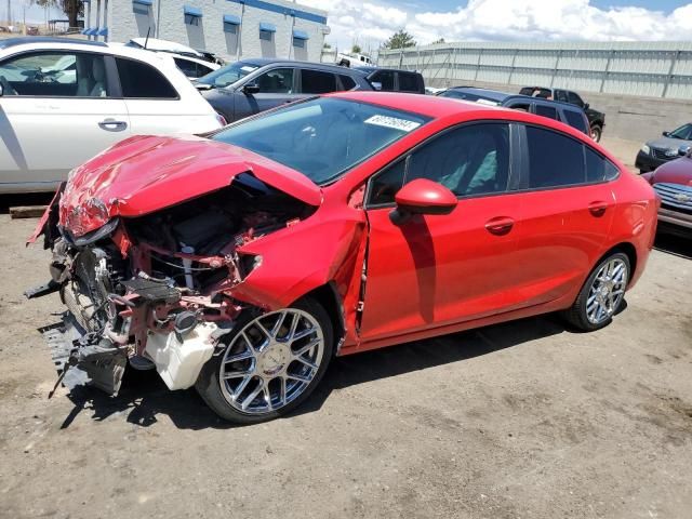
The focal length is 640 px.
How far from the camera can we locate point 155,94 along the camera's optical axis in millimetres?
6645

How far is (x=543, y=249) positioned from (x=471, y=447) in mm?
1523

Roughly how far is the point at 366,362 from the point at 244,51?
126 ft

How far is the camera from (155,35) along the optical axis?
34.8 m

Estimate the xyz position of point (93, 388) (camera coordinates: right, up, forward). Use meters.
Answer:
(-1.36, -0.69, 3.42)

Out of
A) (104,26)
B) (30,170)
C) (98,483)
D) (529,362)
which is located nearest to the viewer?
(98,483)

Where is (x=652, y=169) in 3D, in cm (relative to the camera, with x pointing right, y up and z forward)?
(739, 218, 1534)

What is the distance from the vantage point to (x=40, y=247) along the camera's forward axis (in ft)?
18.1

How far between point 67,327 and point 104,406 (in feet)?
1.49

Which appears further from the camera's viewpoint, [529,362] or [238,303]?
[529,362]

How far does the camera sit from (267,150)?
387 cm

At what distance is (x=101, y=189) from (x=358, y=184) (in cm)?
130

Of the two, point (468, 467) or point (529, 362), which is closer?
point (468, 467)

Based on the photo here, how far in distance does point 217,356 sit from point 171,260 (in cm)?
51

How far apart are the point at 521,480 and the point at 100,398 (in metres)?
2.21

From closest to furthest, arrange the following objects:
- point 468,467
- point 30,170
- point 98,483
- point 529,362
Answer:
1. point 98,483
2. point 468,467
3. point 529,362
4. point 30,170

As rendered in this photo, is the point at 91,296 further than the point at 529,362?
No

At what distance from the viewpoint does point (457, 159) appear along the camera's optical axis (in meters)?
3.85

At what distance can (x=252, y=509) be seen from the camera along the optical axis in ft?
8.86

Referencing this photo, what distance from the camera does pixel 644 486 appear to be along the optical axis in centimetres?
330

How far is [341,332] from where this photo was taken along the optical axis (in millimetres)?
3430

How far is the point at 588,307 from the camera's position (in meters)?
5.07

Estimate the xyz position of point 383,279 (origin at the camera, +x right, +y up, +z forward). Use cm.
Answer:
(20, -11, 345)
